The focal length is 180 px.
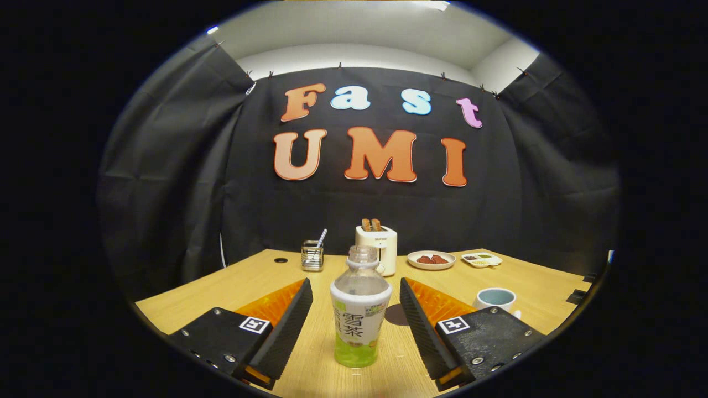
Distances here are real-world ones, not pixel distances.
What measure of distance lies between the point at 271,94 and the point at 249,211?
2.809 feet

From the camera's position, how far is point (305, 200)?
0.81 m

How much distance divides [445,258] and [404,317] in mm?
412

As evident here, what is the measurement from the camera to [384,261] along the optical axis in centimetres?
49.8

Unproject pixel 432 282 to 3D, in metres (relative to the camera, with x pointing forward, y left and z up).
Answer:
(0.421, -0.200, -0.238)

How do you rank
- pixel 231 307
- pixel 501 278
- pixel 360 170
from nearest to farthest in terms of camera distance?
pixel 231 307 → pixel 501 278 → pixel 360 170

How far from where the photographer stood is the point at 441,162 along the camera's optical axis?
82.0 cm

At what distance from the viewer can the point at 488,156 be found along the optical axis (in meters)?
0.84

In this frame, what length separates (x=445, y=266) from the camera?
1.666 ft

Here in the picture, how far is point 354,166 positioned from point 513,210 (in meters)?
1.02

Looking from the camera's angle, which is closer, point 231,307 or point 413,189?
point 231,307

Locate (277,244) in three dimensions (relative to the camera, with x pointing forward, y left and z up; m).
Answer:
(0.812, 0.398, -0.214)

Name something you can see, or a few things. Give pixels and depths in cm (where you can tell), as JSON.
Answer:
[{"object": "wooden table", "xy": [249, 282], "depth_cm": 35.6}, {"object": "wire holder", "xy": [312, 255]}, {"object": "pale blue cup", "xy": [496, 299]}, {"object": "white toaster", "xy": [379, 243], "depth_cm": 50.8}, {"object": "small divided dish", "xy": [482, 259], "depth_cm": 54.5}, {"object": "dark round coaster", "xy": [396, 315], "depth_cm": 27.4}]

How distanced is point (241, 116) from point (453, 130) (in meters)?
1.27

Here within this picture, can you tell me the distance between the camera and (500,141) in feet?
2.82

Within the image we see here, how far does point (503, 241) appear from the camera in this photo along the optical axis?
0.82 meters

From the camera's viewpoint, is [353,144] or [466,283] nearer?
[466,283]

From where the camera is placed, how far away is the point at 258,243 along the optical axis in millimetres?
807
